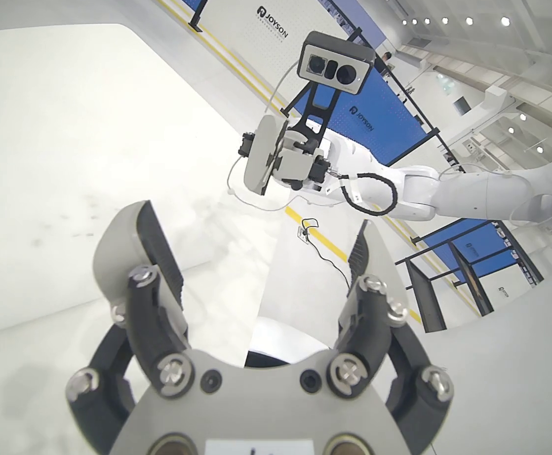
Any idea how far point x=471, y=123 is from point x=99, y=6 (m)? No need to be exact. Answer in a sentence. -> A straight line from point x=471, y=123 to point x=99, y=6 would be 5.7 meters long.
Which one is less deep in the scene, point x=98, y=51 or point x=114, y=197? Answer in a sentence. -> Depth-wise, of point x=98, y=51 and point x=114, y=197, the nearer is point x=114, y=197.
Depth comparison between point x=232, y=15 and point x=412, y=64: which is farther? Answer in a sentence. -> Out of point x=232, y=15 and point x=412, y=64, the one further from the camera is point x=412, y=64.
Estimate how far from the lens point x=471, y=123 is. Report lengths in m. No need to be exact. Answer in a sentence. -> The scene depth at point x=471, y=123 is 4.3 meters.
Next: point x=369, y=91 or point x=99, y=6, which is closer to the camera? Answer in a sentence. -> Of the two, point x=369, y=91 and point x=99, y=6, the one nearest the camera is point x=99, y=6.
